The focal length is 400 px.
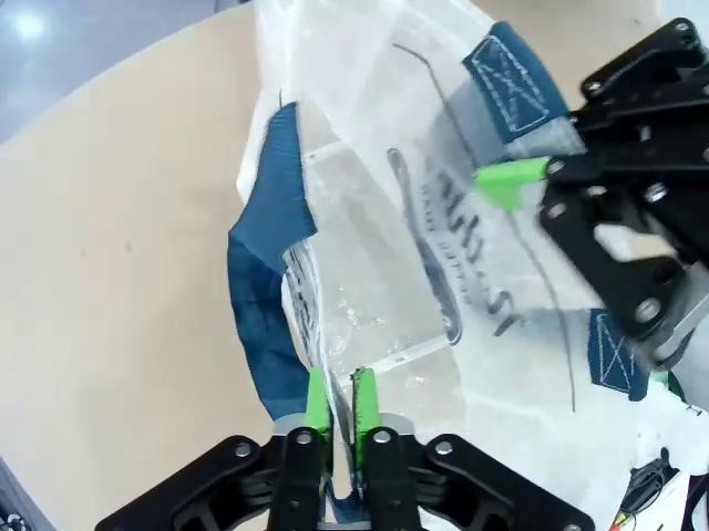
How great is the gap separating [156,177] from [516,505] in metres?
0.396

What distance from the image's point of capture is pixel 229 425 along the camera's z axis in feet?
1.358

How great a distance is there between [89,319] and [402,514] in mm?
415

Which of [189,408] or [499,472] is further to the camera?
[189,408]

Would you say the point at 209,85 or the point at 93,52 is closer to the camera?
the point at 209,85

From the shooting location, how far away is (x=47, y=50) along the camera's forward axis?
3.501 feet

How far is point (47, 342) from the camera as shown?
0.367m

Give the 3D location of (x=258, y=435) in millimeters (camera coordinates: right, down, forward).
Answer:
(-99, 182, 421)

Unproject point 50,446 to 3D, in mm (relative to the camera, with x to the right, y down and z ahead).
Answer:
(-381, 222, 382)

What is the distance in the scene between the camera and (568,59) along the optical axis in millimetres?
404

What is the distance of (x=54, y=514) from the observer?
0.399 meters

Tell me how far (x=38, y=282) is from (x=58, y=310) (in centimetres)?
4.0

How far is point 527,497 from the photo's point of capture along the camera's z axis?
0.081 meters

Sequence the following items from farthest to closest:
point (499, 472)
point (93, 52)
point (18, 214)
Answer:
point (93, 52), point (18, 214), point (499, 472)

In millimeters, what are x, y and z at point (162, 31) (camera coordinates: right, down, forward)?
(-649, -855, 1132)

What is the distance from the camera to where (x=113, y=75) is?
13.34 inches

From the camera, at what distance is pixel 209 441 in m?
0.413

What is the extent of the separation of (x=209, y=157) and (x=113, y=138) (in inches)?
4.33

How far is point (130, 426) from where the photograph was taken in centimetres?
39.6

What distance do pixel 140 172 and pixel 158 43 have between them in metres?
0.140

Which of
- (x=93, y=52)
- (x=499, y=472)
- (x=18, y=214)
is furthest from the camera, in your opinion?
(x=93, y=52)

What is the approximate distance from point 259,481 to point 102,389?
1.275 ft
